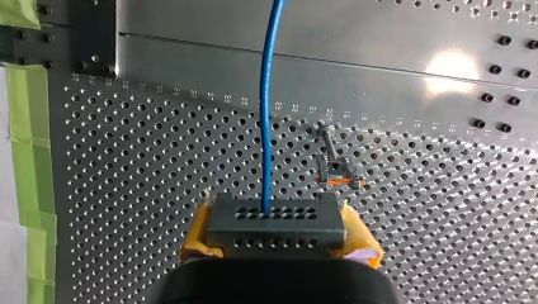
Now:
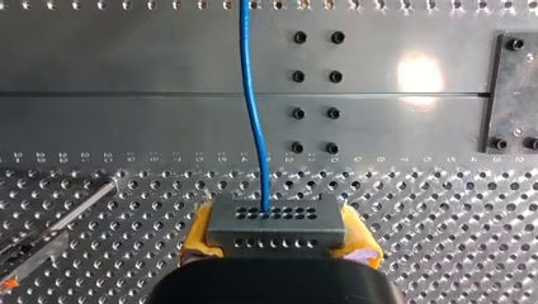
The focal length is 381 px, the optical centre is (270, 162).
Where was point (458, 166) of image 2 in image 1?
out of view
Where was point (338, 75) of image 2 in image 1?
[525, 72]
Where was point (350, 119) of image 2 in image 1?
[525, 108]
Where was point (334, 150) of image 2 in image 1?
[507, 129]
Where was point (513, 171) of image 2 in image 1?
out of view
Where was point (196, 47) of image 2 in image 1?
[422, 37]
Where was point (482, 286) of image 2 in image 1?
out of view
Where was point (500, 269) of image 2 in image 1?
out of view
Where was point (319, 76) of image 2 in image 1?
[510, 71]
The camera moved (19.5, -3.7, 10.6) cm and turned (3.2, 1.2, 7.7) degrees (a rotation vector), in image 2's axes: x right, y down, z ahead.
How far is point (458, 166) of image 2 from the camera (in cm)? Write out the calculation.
Match in image 1: out of view, so can't triangulate
Estimated depth ≈ 33.6 cm
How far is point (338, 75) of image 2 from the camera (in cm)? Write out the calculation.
Match in image 1: (525, 72)
Lens distortion: small
Corrected for the turn = (525, 72) rotated by (-3.2, -1.2, -7.7) degrees = (498, 63)
Shift in x = 498 − 338 = 160 px
Pixels from centre = 498 − 270 = 228 px
Depth = (focal length × move right − pixels from centre × move ahead) ÷ shift = (381 × 19.5 − 228 × 10.6) ÷ 160 = (7429.5 − 2416.8) ÷ 160 = 5012.7 ÷ 160 = 31.3 cm
